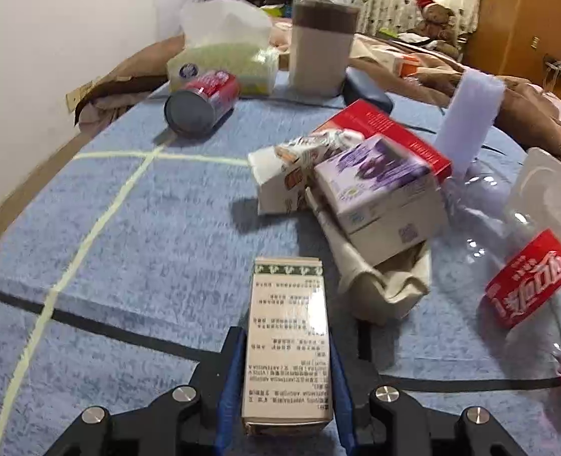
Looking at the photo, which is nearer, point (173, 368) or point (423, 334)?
point (173, 368)

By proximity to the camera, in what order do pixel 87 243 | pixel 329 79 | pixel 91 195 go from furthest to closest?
pixel 329 79, pixel 91 195, pixel 87 243

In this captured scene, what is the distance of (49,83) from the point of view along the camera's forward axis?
0.899 metres

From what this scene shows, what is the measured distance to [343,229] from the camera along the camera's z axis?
141 mm

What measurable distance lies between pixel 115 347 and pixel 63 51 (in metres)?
1.408

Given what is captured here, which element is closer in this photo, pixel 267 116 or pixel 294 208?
pixel 294 208

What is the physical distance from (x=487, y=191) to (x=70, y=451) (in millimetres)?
230

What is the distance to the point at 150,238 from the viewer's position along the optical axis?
0.171 metres

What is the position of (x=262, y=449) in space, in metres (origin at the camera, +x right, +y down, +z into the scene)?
(-0.007, 0.084, 0.096)

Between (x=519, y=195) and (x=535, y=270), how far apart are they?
75 millimetres

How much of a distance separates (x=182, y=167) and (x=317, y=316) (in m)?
0.168

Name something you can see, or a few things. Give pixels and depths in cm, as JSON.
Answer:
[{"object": "small carton", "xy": [288, 341], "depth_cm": 9.9}]

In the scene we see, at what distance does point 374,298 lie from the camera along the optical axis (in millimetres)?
121

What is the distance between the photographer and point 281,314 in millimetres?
107

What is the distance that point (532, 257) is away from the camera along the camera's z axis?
4.77 inches

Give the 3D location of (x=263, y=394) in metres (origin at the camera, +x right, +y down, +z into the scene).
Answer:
(-0.005, 0.050, 0.085)

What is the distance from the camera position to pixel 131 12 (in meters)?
1.207

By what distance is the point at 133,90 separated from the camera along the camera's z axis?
1.847 feet
